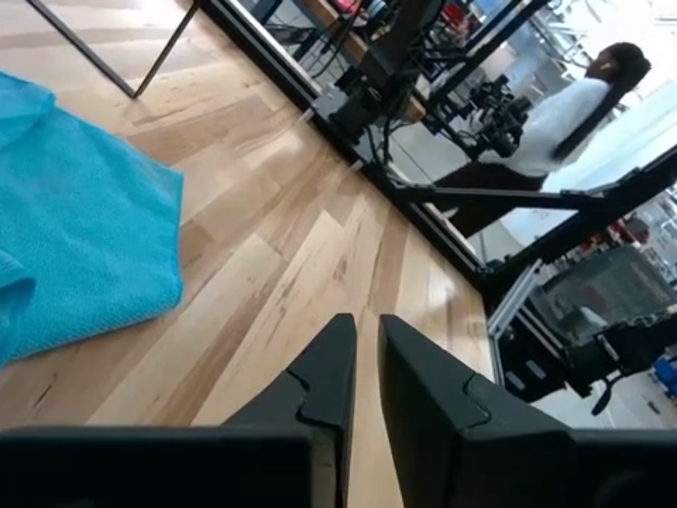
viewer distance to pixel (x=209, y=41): 24.6 in.
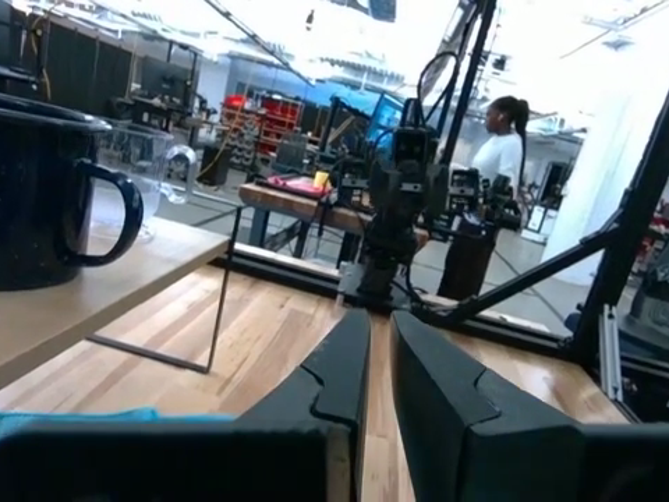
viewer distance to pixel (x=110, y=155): 11.8 in.
